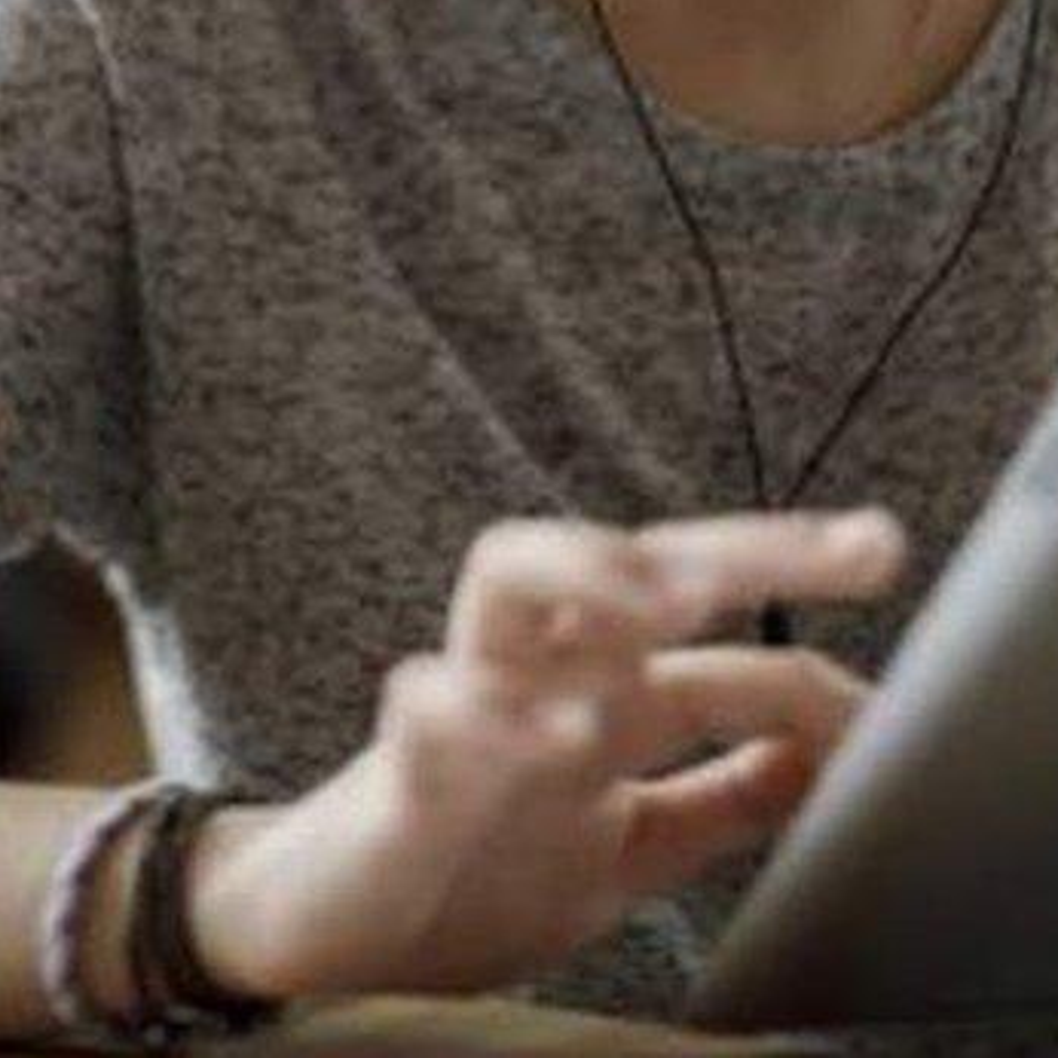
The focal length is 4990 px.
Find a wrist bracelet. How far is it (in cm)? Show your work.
Position in the image: (172, 934)
Edges: (166, 802), (191, 1032)
Size in the image = sqrt((191 - 166)^2 + (1032 - 802)^2) = 231 px
Actual size: about 6.0 cm
Depth = focal length * actual size / size in the image = 4990 * 6.0 / 231 = 129.6 cm
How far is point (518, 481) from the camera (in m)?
1.489
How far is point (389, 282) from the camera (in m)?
1.484
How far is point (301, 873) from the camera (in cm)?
126.6
